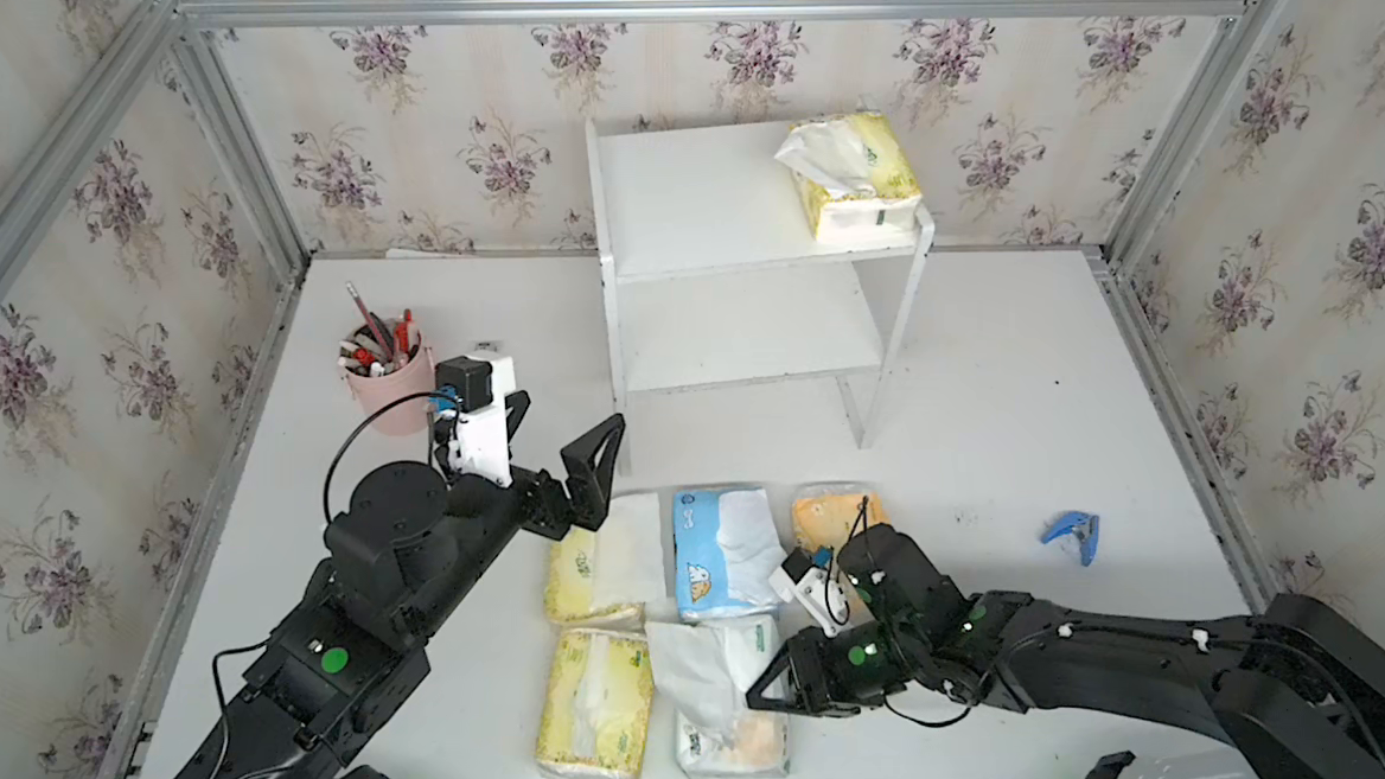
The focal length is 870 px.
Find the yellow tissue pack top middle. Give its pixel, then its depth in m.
(598, 706), 0.790 m
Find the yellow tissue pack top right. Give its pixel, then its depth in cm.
(854, 178), 76.9 cm
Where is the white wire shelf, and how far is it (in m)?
(716, 278), 0.762 m
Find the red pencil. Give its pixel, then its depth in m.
(381, 332), 0.996 m
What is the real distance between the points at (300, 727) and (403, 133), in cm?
79.5
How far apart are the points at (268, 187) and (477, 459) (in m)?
0.724
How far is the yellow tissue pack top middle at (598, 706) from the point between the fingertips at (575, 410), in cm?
29.4
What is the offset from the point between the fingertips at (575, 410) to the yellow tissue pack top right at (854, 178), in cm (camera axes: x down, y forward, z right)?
-20.0, 7.5, 23.8
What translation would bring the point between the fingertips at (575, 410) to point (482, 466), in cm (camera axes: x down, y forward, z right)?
3.2, -8.4, -5.6
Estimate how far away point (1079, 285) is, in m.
1.211
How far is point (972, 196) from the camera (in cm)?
121.8
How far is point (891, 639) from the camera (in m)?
0.725
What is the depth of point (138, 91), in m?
0.861
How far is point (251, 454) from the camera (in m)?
1.032
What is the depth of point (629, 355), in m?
0.902
